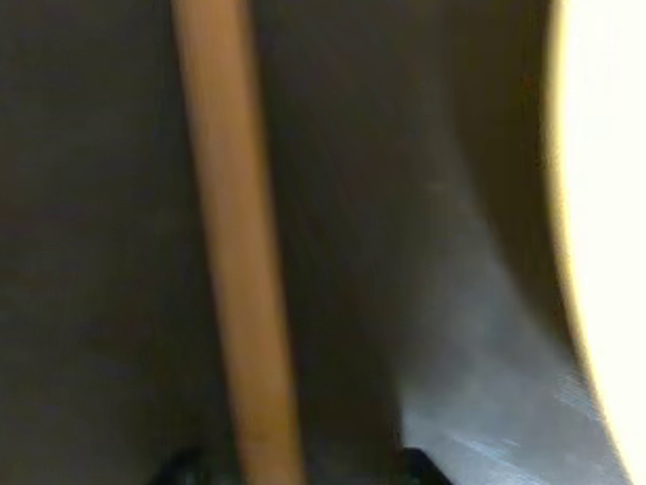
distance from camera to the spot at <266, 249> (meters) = 0.088
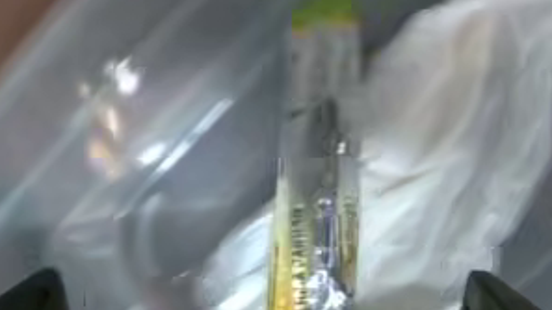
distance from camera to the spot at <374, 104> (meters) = 0.191
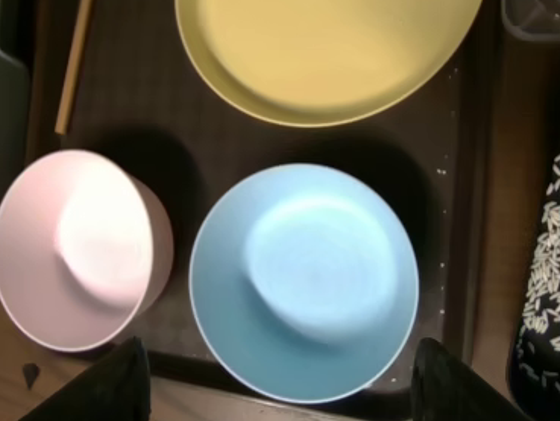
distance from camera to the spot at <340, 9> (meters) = 0.296
